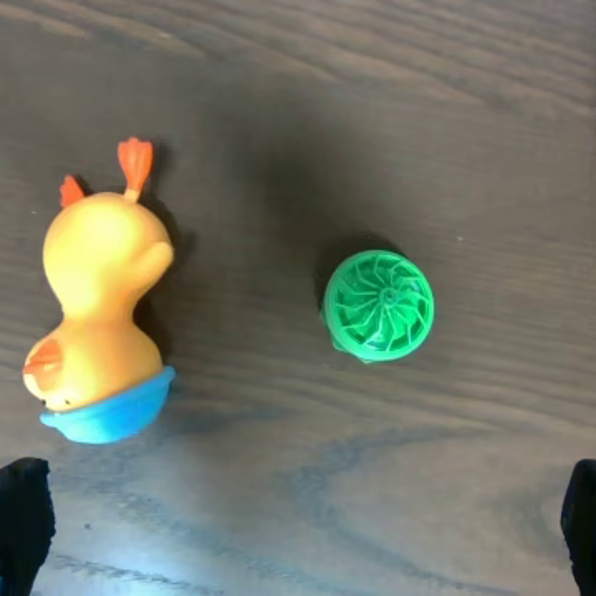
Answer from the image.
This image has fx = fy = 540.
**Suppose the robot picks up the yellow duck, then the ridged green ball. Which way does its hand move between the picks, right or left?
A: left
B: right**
B

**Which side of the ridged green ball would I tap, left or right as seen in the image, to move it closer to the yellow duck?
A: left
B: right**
B

